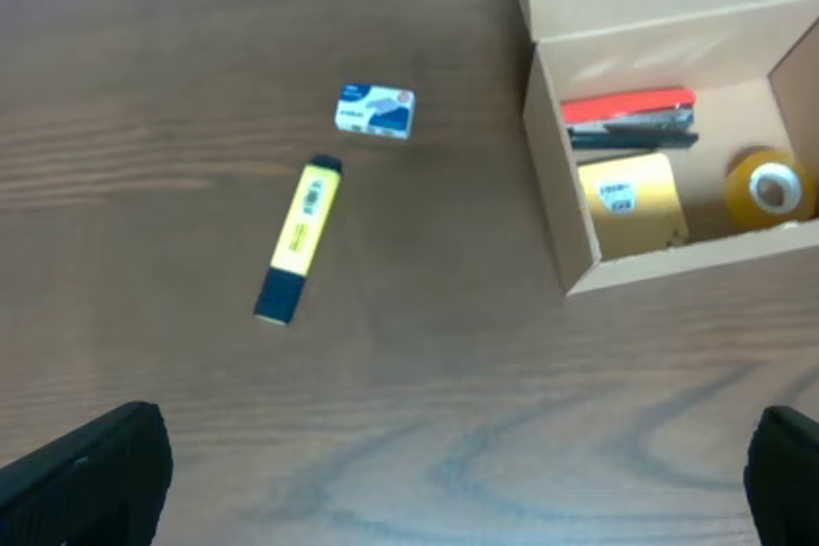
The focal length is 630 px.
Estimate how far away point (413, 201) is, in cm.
44.3
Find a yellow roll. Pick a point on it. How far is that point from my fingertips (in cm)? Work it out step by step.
Where the fingertips would meet: at (445, 439), depth ≈ 9.5 cm
Yellow roll: at (769, 187), depth ≈ 42.6 cm
Forward = object depth - fingertip depth = 42.6 - 9.5 = 33.1 cm
Right of the fingertips ≈ 21.6 cm
Down from the fingertips ≈ -5.3 cm
Distance = √(forward² + right² + down²) = √(33.1² + 21.6² + (-5.3)²) = 39.9 cm
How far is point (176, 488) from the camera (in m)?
0.390
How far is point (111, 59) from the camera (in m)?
0.479
